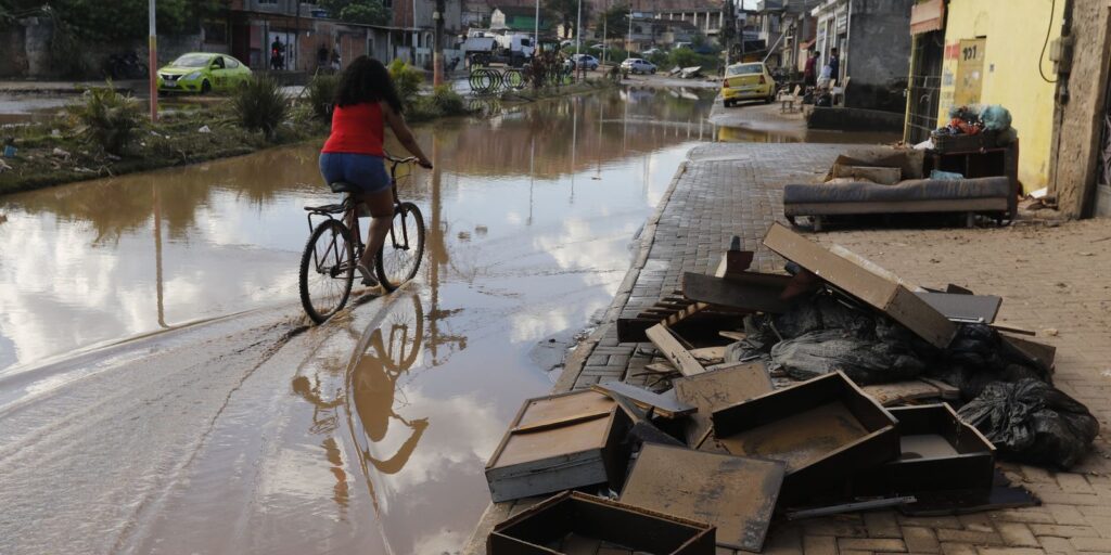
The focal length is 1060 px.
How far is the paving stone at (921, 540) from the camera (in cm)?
383.0
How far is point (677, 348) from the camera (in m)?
5.684
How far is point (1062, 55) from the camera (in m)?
11.352
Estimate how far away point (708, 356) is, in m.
5.727
